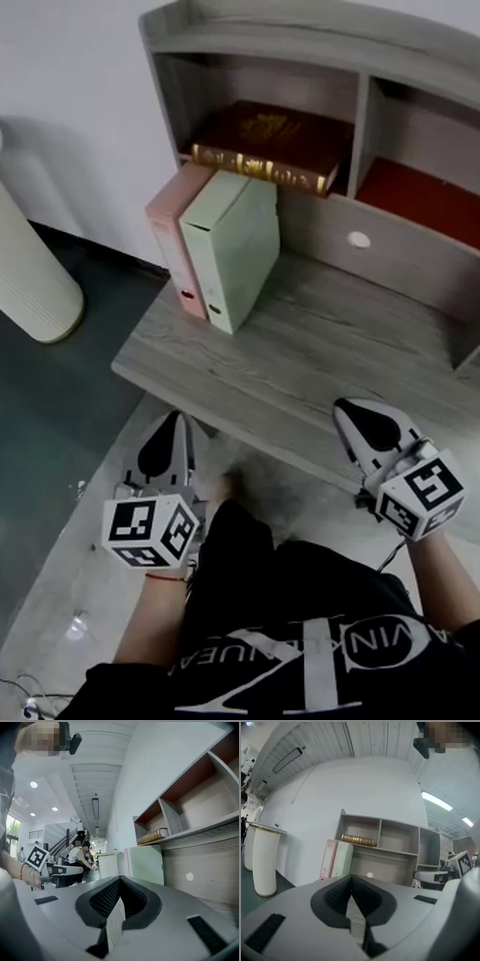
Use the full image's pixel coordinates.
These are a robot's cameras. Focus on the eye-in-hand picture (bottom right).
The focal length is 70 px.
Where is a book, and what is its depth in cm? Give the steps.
Pixel: (358, 840)
Opposite edges: (341, 836), (374, 843)
Size in the image = sqrt((374 - 341)**2 + (843 - 836)**2) = 34 px
True size ~ 21.8 cm
Distance from the camera = focal length * true size / size in the image = 70 * 21.8 / 34 = 44.9 cm
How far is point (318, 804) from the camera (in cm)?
80.1
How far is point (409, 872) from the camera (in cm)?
41.8
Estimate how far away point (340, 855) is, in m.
0.354
